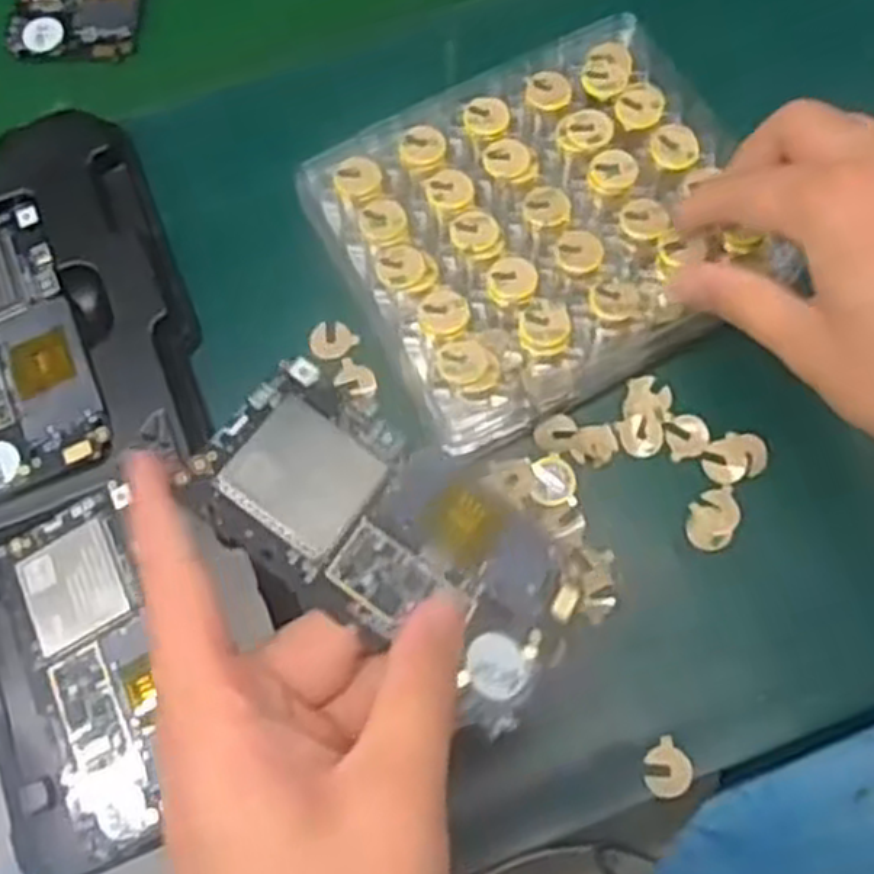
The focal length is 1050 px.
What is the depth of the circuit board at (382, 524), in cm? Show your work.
Endpoints: (225, 426), (552, 656)
Actual size ~ 12.7 cm
Apparent size = sqrt((552 - 225)**2 + (656 - 426)**2) = 400 px
Distance from the camera = focal length * actual size / apparent size = 1050 * 12.7 / 400 = 33.3 cm
